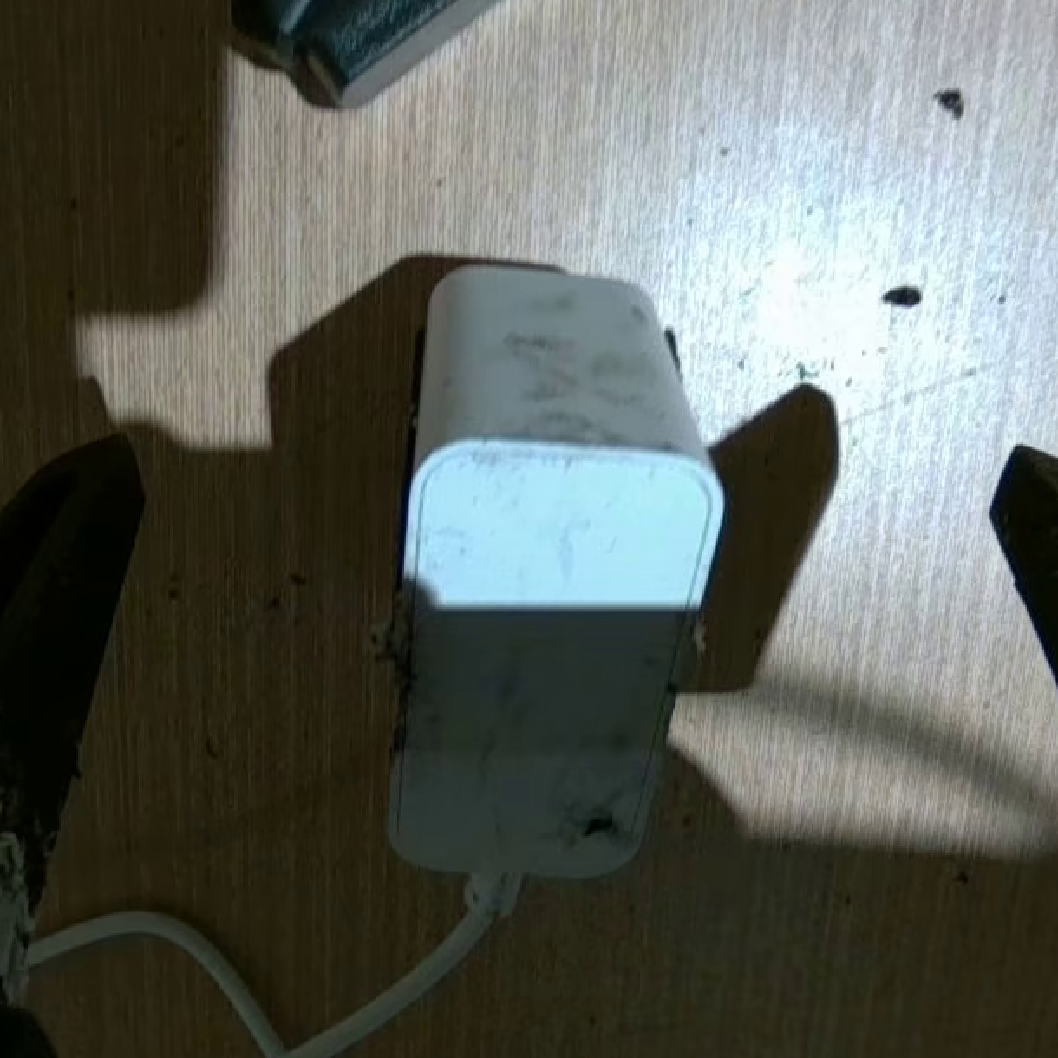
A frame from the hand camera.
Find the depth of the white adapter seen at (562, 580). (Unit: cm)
10.3 centimetres
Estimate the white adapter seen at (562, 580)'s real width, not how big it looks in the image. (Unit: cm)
2.8 centimetres
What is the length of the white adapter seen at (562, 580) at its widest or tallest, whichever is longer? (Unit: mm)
66 millimetres
